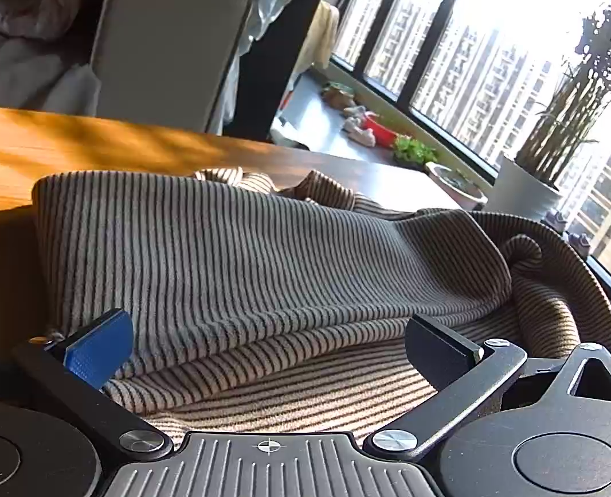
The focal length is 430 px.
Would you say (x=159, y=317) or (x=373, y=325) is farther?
(x=373, y=325)

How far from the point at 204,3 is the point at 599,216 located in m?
1.998

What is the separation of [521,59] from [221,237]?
8.438ft

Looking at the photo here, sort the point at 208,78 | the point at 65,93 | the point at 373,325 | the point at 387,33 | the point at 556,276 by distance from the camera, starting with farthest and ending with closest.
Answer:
1. the point at 387,33
2. the point at 208,78
3. the point at 65,93
4. the point at 556,276
5. the point at 373,325

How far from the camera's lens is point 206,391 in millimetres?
149

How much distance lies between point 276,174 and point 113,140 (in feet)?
0.447

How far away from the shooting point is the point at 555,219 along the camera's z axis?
1.888 meters

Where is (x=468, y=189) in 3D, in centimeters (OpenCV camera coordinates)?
(87.1, -30.0, 215.6)

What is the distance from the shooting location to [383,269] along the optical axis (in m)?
0.259

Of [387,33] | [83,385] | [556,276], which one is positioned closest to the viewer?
[83,385]

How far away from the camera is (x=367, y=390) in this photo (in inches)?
7.41

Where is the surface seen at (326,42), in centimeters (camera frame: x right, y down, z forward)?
(9.8, -81.5, 157.1)

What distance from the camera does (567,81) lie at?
1.528 metres

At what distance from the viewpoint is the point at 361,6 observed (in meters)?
3.380

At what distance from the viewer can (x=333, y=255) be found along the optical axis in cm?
23.8

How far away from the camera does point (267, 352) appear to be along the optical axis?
171mm

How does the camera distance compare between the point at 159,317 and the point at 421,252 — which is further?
the point at 421,252

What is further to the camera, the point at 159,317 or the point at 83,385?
the point at 159,317

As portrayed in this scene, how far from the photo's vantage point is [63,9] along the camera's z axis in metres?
0.564

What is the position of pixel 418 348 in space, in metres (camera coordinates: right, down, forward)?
(0.036, 0.031, 0.130)

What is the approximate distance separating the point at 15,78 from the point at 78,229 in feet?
1.919

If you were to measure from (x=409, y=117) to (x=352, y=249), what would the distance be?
277.1 cm
